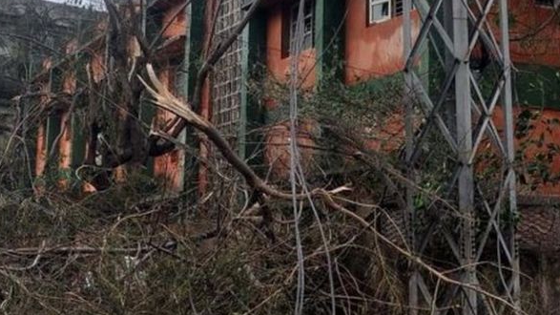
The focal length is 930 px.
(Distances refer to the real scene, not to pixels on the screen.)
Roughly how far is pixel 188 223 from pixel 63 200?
1581 millimetres

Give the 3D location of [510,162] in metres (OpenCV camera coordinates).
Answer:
(1.85, 0.04, 7.66)

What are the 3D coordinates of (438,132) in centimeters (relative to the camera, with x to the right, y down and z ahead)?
(130, -21, 778)

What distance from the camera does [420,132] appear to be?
25.3 feet

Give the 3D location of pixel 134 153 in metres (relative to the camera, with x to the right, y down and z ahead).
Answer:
(-2.47, -0.07, 15.61)

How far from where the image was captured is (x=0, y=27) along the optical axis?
27072 mm

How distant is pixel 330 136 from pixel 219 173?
41.5 inches

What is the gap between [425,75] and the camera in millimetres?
11148

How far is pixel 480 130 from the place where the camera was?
24.8ft

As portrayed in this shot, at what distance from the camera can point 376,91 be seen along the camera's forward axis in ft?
32.0

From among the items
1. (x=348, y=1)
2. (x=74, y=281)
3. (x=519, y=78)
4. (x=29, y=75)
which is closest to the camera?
(x=74, y=281)

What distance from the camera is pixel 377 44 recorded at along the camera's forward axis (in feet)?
50.9

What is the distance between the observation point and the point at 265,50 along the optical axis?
1869cm

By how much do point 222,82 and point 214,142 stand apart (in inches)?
466

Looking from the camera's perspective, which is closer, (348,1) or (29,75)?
(348,1)

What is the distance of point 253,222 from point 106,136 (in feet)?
30.5

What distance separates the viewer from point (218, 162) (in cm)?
819

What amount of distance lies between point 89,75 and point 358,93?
7.96 meters

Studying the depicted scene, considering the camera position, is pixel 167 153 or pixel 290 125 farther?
pixel 167 153

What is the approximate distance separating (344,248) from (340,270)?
0.17 m

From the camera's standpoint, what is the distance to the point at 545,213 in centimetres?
838

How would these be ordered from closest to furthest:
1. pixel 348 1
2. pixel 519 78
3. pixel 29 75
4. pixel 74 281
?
pixel 74 281
pixel 519 78
pixel 348 1
pixel 29 75

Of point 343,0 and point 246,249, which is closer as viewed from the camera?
point 246,249
